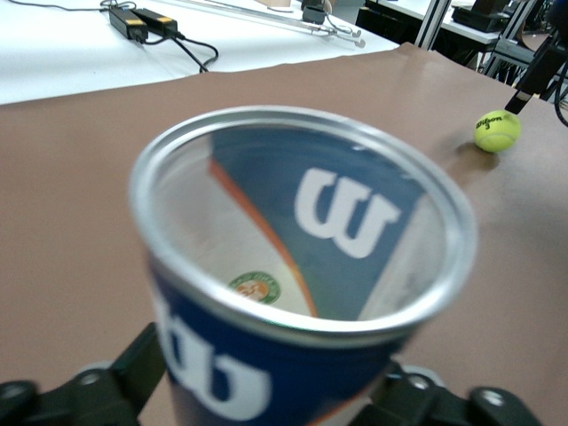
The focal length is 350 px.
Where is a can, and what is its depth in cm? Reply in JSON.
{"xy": [306, 239], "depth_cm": 16.2}
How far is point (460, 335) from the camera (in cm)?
30.3
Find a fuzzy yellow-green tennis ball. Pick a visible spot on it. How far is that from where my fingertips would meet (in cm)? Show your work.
Where the fingertips would meet: pixel (265, 346), depth ≈ 16.4 cm
Fuzzy yellow-green tennis ball: pixel (498, 129), depth ≈ 54.5 cm
Ahead = object depth - fingertip depth = 54.5 - 16.4 = 38.1 cm
Right of the fingertips ≈ 34.8 cm
Down from the fingertips ≈ -20.2 cm
Total distance = √(ahead² + right² + down²) = √(38.1² + 34.8² + (-20.2)²) = 55.4 cm
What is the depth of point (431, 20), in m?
0.958
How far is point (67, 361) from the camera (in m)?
0.234
